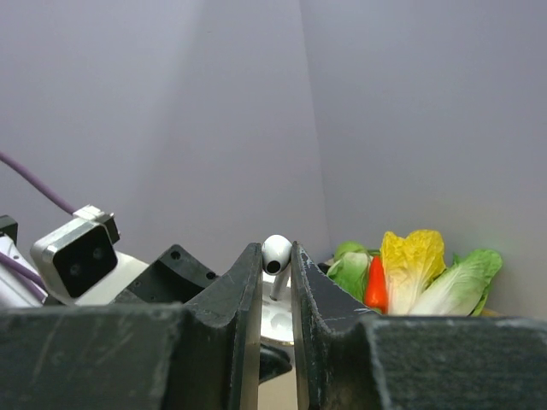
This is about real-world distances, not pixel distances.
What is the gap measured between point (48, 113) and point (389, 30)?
0.727 metres

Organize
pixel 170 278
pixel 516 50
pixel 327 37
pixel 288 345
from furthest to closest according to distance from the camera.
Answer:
pixel 327 37
pixel 516 50
pixel 170 278
pixel 288 345

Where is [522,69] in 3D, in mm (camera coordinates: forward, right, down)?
(569, 415, -241)

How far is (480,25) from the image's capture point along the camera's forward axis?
59.9 centimetres

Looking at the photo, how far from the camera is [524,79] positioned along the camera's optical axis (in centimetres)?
57.1

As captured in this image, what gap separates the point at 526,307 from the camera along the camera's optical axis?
0.674 m

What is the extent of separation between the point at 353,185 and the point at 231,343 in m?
0.941

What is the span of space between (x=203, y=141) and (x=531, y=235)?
72.4 cm

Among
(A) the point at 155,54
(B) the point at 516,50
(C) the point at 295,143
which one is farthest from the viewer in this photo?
(C) the point at 295,143

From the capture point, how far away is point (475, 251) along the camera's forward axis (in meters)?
0.699

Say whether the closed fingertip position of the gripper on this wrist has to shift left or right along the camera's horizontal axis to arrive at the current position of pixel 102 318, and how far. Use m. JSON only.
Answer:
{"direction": "left", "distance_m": 0.016}

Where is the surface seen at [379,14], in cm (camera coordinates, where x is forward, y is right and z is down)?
(74.7, 22.3, -44.0)

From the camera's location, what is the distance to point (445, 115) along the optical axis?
69.5cm

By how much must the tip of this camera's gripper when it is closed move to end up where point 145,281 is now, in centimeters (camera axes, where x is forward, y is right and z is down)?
(9.1, -9.5, 3.3)

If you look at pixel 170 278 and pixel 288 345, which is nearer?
pixel 288 345

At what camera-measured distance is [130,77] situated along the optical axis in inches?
27.91

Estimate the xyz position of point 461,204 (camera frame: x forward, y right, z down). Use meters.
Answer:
(0.722, 0.393, -0.012)

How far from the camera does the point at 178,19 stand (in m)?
0.749

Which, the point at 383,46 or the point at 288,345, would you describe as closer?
the point at 288,345

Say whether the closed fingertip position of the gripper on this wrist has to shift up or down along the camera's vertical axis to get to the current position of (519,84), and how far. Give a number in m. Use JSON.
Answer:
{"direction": "up", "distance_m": 0.238}

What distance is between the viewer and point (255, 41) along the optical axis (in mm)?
867

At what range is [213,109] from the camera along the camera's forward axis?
826 mm

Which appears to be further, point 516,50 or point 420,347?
point 516,50

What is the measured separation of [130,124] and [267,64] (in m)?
0.396

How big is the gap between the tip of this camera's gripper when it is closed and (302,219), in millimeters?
896

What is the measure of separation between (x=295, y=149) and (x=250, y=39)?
315 millimetres

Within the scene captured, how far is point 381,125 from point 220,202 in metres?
0.448
